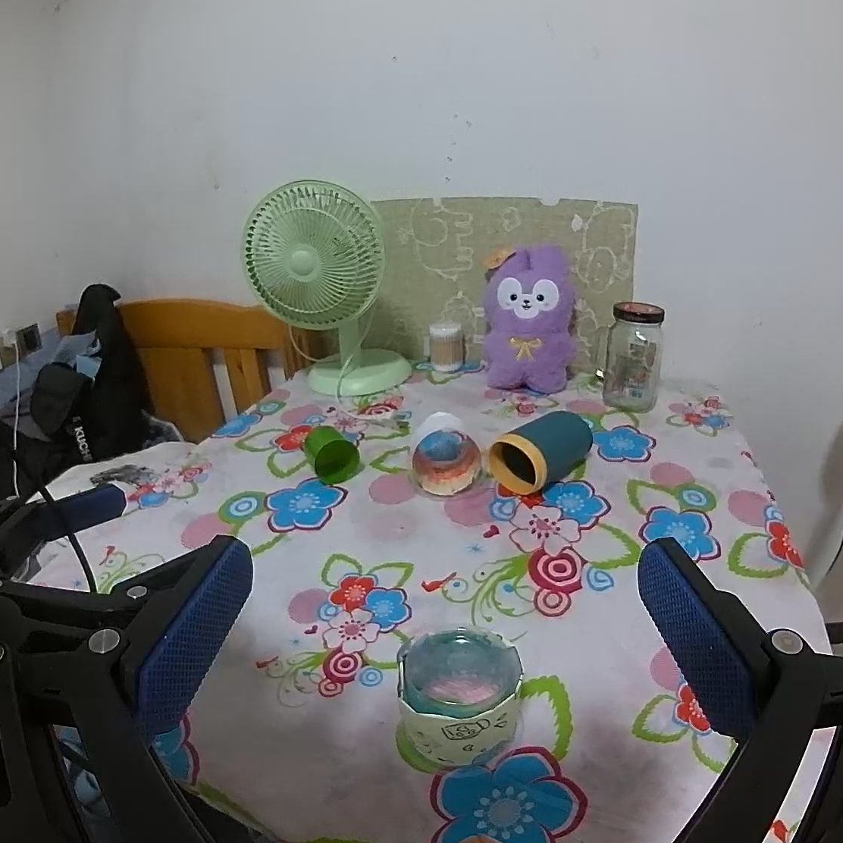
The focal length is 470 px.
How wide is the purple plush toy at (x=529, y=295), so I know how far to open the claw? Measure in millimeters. 124 millimeters
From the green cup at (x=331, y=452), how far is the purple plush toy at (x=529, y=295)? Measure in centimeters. 37.1 centimeters
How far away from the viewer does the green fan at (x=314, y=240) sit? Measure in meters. 0.578 meters
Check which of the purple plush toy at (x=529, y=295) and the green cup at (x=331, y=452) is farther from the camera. the purple plush toy
